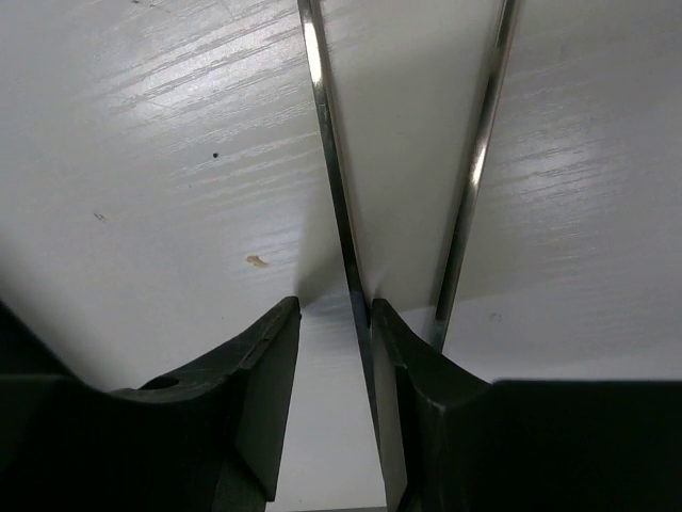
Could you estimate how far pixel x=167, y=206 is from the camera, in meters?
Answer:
0.138 m or so.
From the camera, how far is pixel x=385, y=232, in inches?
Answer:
Depth: 5.2 in.
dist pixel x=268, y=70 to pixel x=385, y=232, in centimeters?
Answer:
roughly 5.8 cm
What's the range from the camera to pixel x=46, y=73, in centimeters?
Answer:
Roughly 11.9 cm from the viewpoint.
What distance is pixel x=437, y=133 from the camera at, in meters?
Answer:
The camera is 0.114 m from pixel x=437, y=133.
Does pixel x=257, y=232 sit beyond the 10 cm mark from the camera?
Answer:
yes
